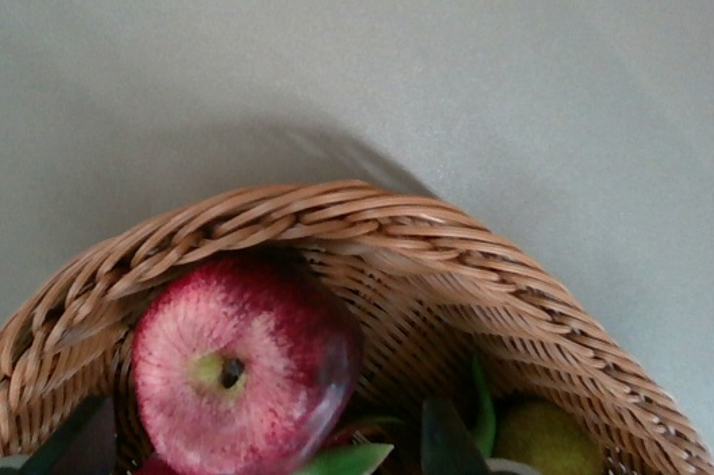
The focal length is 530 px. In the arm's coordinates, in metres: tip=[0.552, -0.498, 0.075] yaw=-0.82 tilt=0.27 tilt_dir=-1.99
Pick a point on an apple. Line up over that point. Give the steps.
Apple: at (247, 351)
Going straight down, the gripper lands at: (268, 427)
Error right in the picture ≈ -0.005 m
Error up in the picture ≈ 0.030 m
Picture right, in the arm's axes = (cos(yaw), sin(yaw)) = (cos(-0.82), sin(-0.82)) = (0.682, -0.731)
Picture up, in the arm's axes = (-sin(yaw), cos(yaw)) = (0.731, 0.682)
Move = error right * picture right + error up * picture up = -0.005 * (0.682, -0.731) + 0.030 * (0.731, 0.682) = (0.019, 0.024) m
Goal = tip + move = (0.552, -0.498) + (0.019, 0.024) = (0.571, -0.474) m
Distance to move = sqrt(0.019^2 + 0.024^2) = 0.031 m
Already lined up (within 0.02 m)? 0.031 >= 0.02, so no
